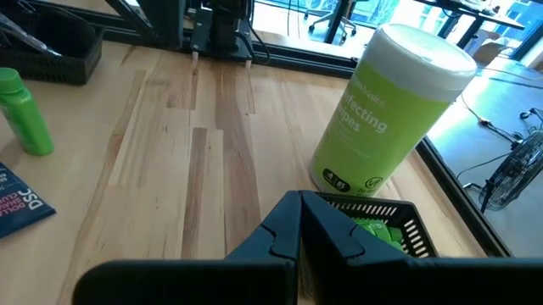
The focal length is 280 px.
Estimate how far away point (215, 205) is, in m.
0.33
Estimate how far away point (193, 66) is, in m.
0.53
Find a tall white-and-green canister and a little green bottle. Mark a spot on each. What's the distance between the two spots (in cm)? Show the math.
Tall white-and-green canister: at (390, 110), depth ≈ 27.2 cm
Little green bottle: at (25, 114), depth ≈ 27.5 cm
Difference across the image ≈ 36.7 cm
Depth difference = 27.5 - 27.2 = 0.3 cm
Straight-line distance = √(difference across the image² + depth difference²) = √(36.7² + 0.3²) = 36.7 cm
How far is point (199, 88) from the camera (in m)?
0.48
